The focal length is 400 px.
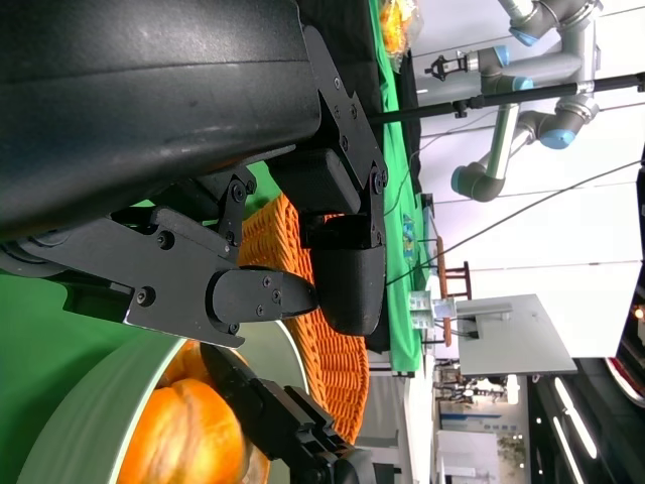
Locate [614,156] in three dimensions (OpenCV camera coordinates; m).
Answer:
(1.262, -0.381, 1.733)

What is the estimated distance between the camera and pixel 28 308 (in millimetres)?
201

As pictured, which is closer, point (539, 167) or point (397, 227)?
point (397, 227)

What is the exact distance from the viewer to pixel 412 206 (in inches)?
46.33

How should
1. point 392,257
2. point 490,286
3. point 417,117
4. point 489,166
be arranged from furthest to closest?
1. point 490,286
2. point 489,166
3. point 392,257
4. point 417,117

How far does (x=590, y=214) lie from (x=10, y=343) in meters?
2.150

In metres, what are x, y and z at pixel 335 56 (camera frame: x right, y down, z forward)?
(0.012, -0.421, 0.893)

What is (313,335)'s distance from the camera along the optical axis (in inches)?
13.66

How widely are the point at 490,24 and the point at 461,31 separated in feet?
0.376

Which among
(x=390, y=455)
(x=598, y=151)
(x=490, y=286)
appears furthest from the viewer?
(x=490, y=286)

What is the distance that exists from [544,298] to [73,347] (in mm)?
2241

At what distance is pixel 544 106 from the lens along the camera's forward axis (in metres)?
1.595

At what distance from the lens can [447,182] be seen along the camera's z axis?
193.0cm

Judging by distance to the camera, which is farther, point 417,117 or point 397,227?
point 397,227

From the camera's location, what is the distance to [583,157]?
1.770 m

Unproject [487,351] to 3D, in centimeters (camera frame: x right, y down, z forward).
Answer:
(54.8, 37.8, 137.2)

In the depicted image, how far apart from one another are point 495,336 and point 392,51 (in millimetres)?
1037

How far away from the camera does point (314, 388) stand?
1.132 feet

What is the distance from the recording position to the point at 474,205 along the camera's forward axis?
1.991 metres

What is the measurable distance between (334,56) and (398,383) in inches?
34.32

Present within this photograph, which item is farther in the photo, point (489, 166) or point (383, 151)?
point (489, 166)

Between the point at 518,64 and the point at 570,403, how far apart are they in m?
4.411

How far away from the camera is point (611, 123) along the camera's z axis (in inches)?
66.10
